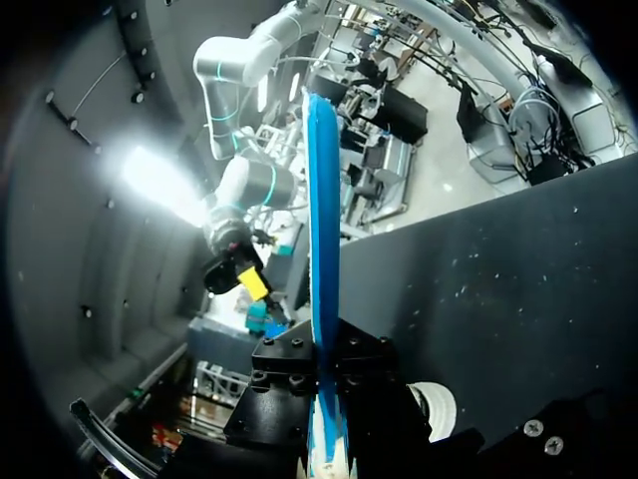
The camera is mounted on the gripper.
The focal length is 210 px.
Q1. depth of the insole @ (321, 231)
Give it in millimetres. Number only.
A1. 67

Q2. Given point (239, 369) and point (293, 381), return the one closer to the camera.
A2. point (293, 381)

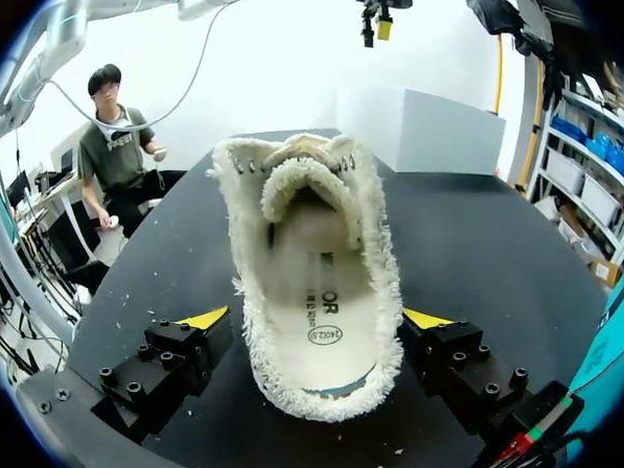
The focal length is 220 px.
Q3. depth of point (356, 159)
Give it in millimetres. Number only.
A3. 117

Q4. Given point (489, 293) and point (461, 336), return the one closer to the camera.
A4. point (461, 336)

